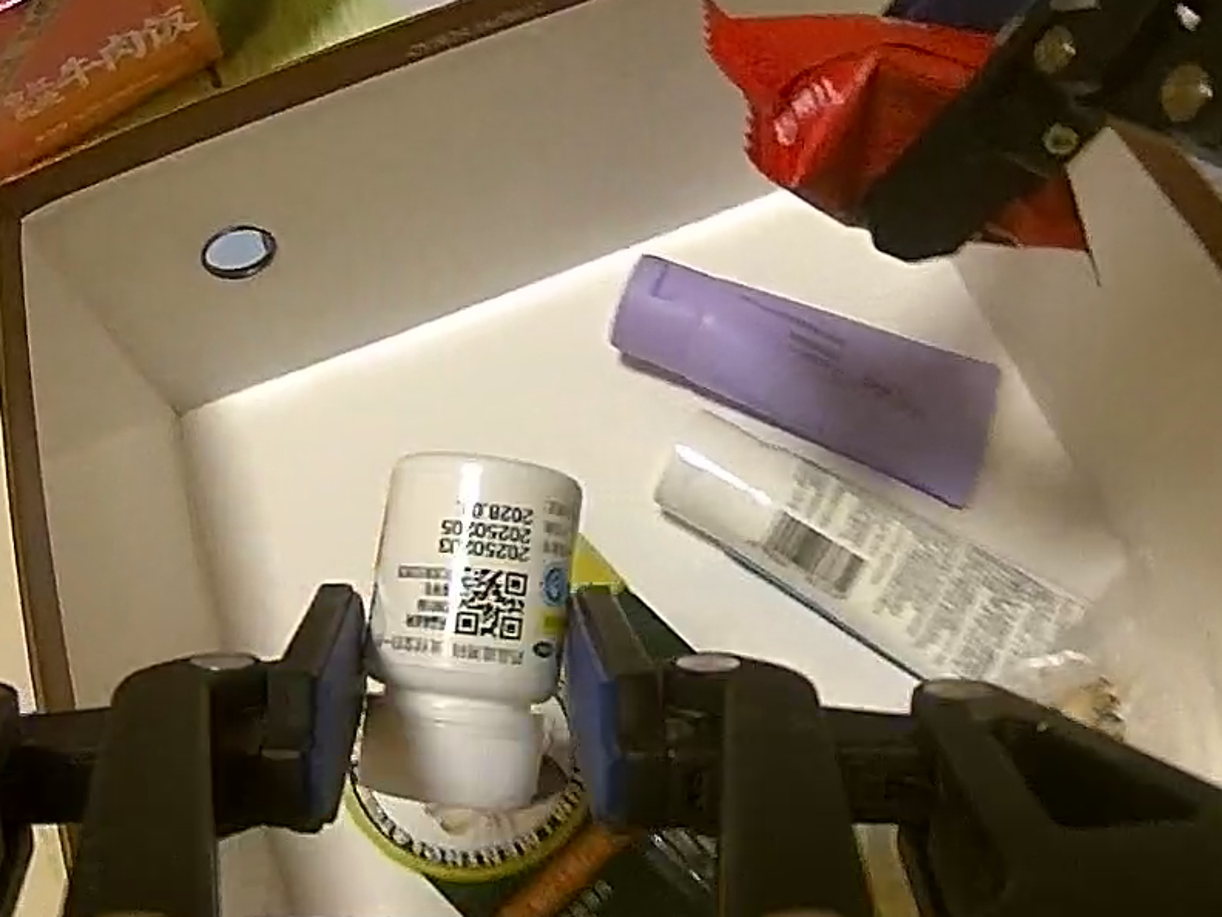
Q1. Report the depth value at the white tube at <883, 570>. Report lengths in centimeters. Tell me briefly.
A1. Maybe 27.3 cm.

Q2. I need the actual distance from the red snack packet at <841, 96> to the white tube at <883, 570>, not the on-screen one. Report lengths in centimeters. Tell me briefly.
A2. Just about 14.6 cm.

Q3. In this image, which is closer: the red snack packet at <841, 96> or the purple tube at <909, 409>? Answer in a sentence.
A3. That's the red snack packet.

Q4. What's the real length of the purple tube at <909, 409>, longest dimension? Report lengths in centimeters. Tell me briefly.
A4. Roughly 11.0 cm.

